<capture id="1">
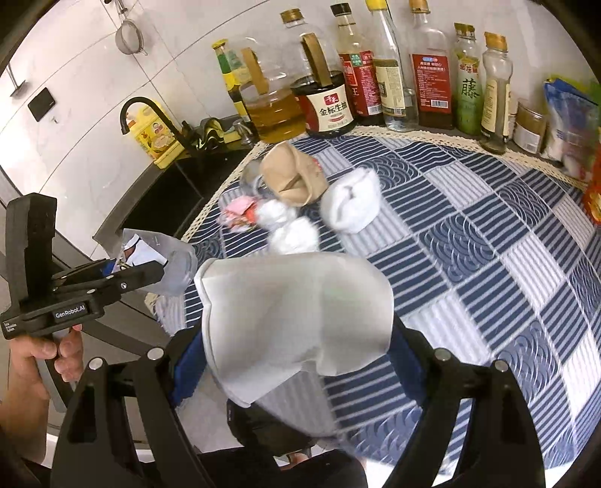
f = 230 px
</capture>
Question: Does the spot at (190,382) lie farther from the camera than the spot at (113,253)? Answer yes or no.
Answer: No

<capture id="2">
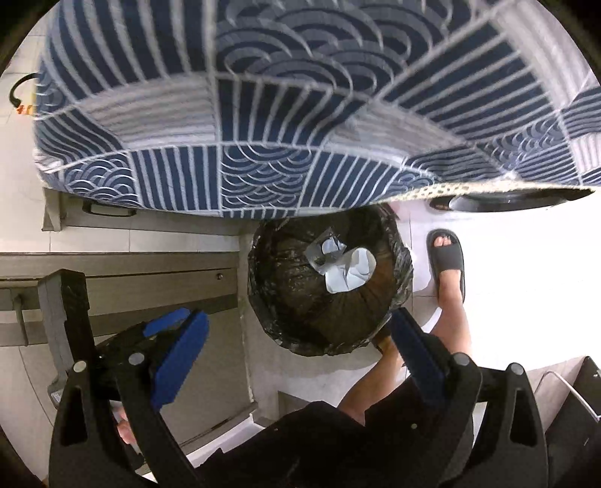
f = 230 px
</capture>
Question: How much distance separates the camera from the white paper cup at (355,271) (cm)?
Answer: Approximately 37.8 centimeters

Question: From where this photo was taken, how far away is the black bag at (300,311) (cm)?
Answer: Approximately 40.5 centimeters

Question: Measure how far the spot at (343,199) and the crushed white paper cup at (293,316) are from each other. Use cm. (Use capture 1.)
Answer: Approximately 16.0 centimeters

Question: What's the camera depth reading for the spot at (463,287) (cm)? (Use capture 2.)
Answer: Approximately 62.0 centimeters

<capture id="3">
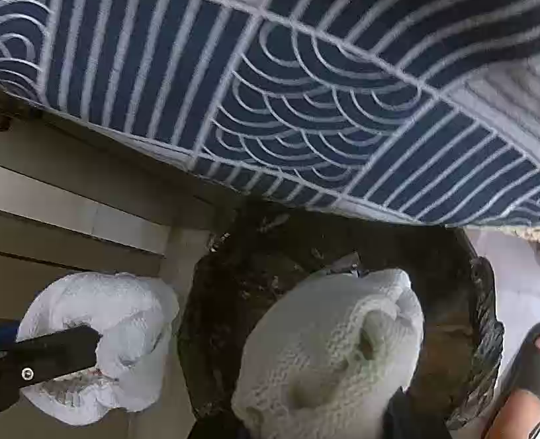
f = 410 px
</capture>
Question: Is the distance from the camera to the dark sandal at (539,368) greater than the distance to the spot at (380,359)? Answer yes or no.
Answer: Yes

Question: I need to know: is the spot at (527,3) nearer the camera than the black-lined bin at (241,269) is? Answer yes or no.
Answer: Yes

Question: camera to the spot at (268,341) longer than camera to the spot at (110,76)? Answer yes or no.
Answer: No

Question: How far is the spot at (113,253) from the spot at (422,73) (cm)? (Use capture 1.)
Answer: Approximately 81.2 centimeters

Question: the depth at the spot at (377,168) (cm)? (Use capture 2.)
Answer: Approximately 18.2 centimeters

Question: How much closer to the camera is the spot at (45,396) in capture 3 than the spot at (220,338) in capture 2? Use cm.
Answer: 85.4 centimeters

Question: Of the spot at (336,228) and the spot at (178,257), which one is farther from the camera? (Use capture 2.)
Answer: The spot at (178,257)

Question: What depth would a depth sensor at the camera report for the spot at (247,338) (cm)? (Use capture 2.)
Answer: Approximately 112.3 centimeters

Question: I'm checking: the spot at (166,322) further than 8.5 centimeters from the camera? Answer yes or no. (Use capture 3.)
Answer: Yes

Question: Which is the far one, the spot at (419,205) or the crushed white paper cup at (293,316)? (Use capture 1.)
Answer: The spot at (419,205)

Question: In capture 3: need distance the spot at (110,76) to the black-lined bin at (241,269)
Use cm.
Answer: Approximately 23.8 centimeters

